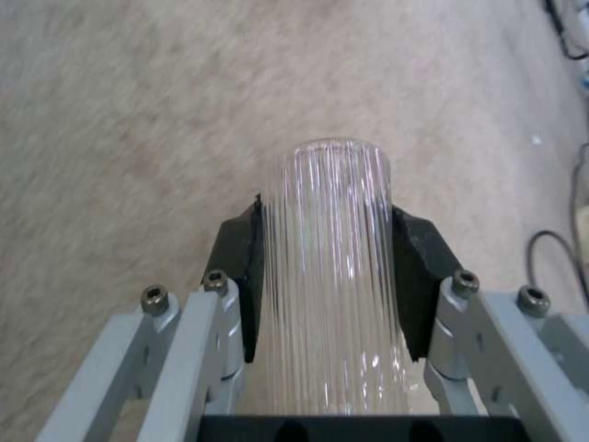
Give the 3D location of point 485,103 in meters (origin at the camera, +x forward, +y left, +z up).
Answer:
(0.567, -0.365, 0.172)

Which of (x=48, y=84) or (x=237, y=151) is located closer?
(x=48, y=84)

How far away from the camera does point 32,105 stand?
0.147 meters

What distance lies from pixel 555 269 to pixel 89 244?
721mm

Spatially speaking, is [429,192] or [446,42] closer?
[429,192]

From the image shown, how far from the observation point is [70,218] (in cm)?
14.6

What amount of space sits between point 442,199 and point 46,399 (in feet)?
1.295

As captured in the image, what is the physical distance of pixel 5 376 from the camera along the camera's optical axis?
0.401 ft

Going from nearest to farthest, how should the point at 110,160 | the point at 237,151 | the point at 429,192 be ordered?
the point at 110,160, the point at 237,151, the point at 429,192

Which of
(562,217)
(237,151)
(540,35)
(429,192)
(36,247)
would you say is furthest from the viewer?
(540,35)

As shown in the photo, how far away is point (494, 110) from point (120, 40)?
65.2 centimetres

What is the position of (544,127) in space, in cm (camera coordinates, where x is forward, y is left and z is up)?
(79.5, -67.0, 19.2)

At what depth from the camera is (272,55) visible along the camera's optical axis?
0.254 meters

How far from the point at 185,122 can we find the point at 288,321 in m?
0.134

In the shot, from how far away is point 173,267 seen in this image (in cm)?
17.0

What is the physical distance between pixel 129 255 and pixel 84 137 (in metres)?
0.052

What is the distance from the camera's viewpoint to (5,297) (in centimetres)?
12.7

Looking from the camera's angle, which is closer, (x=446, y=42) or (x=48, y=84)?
(x=48, y=84)

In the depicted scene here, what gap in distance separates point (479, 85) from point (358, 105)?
401mm

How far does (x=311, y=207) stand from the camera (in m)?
0.109

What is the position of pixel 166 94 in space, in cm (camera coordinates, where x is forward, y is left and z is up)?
(19.0, 8.3, 6.1)

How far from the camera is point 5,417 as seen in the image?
120 mm

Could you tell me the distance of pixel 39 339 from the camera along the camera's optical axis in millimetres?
130
